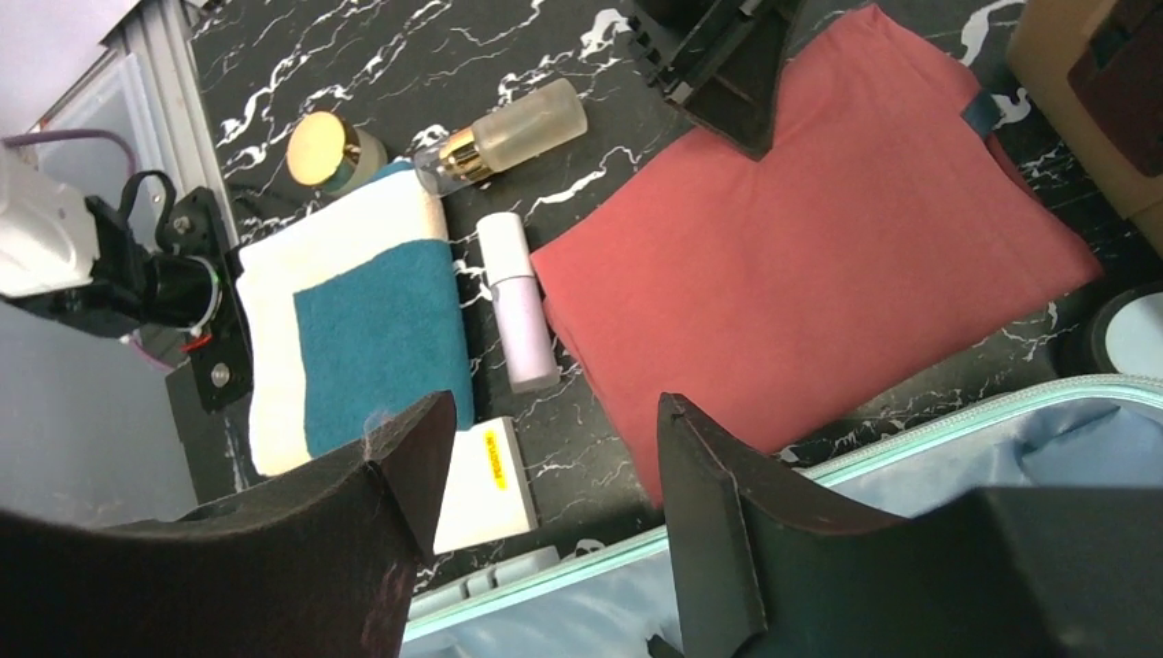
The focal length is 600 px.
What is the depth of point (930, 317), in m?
0.297
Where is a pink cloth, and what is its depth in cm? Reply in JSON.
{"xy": [776, 281], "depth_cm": 32.6}
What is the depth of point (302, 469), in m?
0.094
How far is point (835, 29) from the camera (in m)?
0.323
